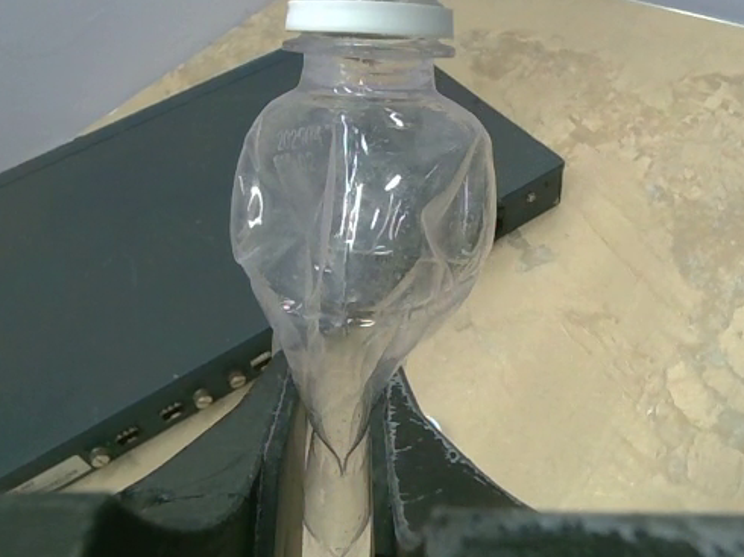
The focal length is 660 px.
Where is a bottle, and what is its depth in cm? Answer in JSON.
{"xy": [362, 205], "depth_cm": 11.3}
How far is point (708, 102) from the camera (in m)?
0.555
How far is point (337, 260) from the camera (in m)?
0.113
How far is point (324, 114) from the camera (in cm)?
11.5
